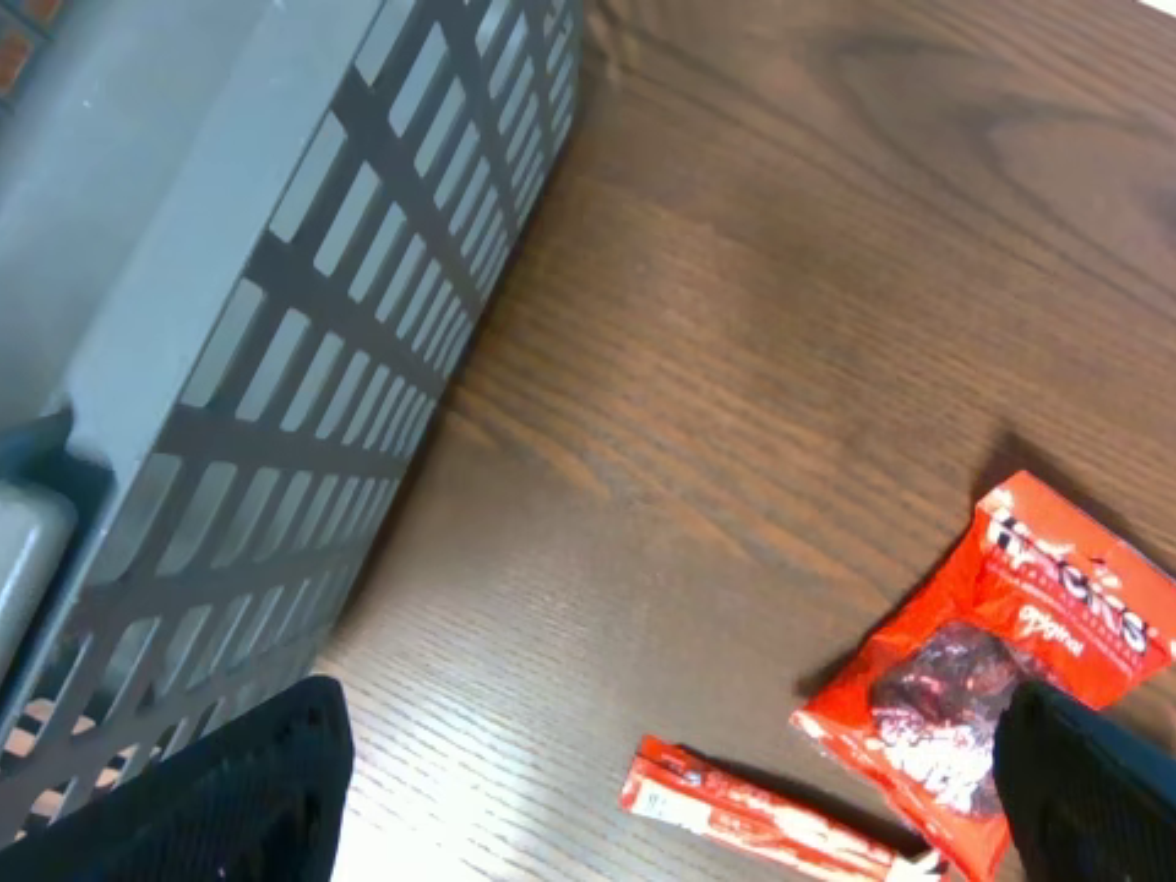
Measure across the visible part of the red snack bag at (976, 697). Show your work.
Actual span ≈ 15.4 cm
Edges: (889, 799), (1116, 538)
Span in pixels = √((1116 - 889)² + (799 - 538)²) = 346 px
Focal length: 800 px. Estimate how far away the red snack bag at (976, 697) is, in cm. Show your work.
Distance from the camera = focal length · actual span / span in pixels = 800 · 15.4 / 346 = 35.6 cm
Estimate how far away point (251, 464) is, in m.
0.182
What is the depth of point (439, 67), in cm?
18.9
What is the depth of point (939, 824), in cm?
34.4
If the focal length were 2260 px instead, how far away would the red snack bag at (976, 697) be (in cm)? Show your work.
Distance from the camera = focal length · actual span / span in pixels = 2260 · 15.4 / 346 = 100.6 cm
